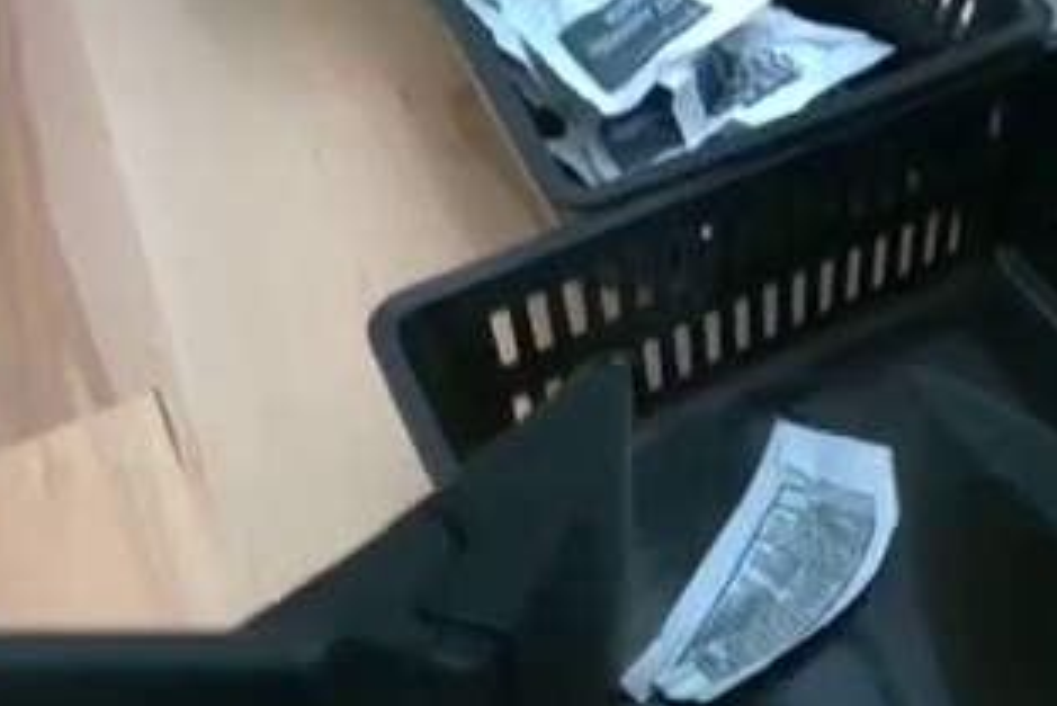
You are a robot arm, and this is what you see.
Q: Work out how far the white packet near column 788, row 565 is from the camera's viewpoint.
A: around 19.6 centimeters
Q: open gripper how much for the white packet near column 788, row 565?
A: around 2.4 centimeters
